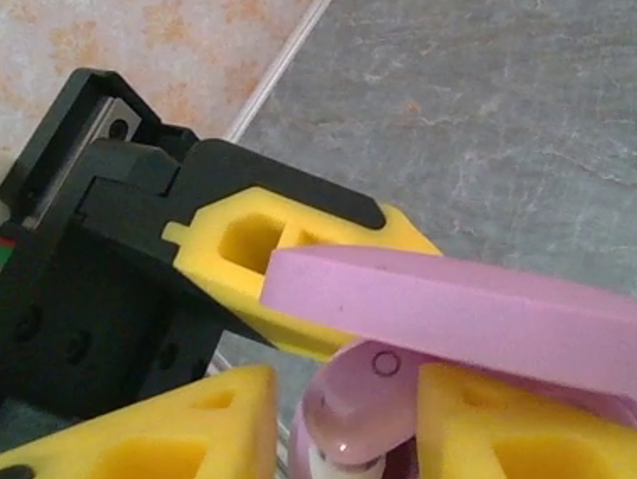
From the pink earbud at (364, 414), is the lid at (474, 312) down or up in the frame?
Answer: up
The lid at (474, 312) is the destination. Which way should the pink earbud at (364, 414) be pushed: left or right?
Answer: right
